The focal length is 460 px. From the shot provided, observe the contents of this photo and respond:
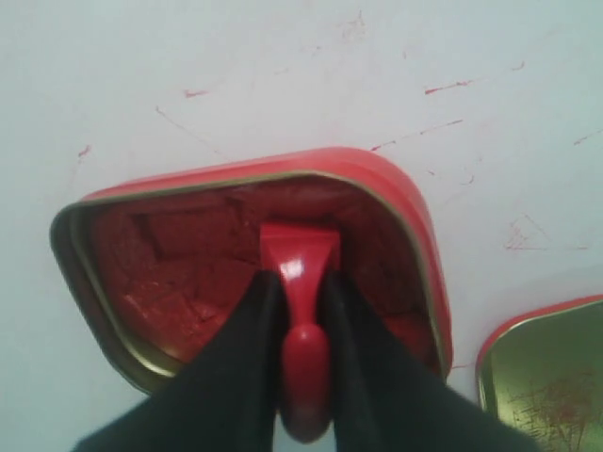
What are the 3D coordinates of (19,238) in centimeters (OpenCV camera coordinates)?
(-10.9, 1.3, 18.2)

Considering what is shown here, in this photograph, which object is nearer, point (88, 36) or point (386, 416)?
point (386, 416)

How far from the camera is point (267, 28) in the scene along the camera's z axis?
0.549ft

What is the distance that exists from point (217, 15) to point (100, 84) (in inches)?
1.93

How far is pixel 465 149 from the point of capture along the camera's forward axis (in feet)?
0.607

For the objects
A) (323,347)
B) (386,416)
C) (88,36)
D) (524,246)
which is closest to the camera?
(386,416)

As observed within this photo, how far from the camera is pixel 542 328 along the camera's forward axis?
20.8 cm

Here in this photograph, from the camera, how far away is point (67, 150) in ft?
0.572

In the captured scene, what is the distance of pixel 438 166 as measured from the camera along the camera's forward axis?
0.610 feet

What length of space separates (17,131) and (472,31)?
0.562 ft

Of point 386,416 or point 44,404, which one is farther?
point 44,404

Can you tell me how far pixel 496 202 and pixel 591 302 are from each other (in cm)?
6.6

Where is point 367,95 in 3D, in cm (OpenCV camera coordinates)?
(2.6, -4.2, 17.6)

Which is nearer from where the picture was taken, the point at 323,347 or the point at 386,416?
the point at 386,416

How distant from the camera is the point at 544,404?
0.219 meters

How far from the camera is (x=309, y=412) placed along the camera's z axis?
9.8 cm

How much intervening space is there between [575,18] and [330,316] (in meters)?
0.156

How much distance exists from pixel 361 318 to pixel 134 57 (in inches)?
5.06

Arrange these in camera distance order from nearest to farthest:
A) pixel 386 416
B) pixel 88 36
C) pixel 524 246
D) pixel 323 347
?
pixel 386 416 < pixel 323 347 < pixel 88 36 < pixel 524 246

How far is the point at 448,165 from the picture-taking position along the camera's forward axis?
186mm

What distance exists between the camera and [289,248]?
0.110 meters

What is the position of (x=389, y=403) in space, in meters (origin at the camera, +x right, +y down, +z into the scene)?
(0.012, 0.027, 0.065)
